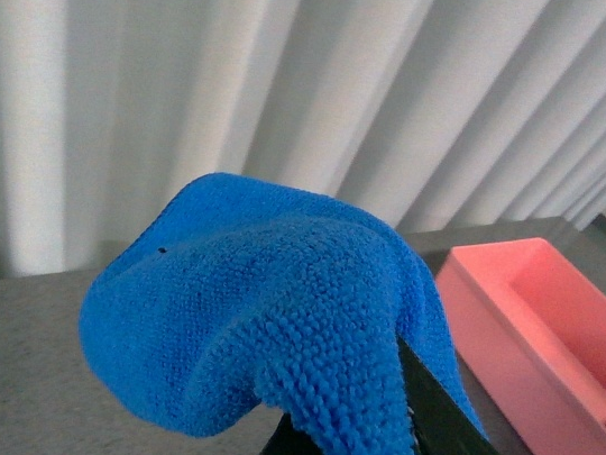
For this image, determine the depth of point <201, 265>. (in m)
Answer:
Roughly 0.112 m.
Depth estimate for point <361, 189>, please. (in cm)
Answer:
Approximately 67.9 cm.
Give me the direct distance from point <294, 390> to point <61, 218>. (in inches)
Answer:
The distance is about 17.6 in.
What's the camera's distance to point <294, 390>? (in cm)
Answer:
Looks like 6.5 cm.
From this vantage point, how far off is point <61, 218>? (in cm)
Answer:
Estimated at 44.3 cm.
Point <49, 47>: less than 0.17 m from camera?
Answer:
Nope
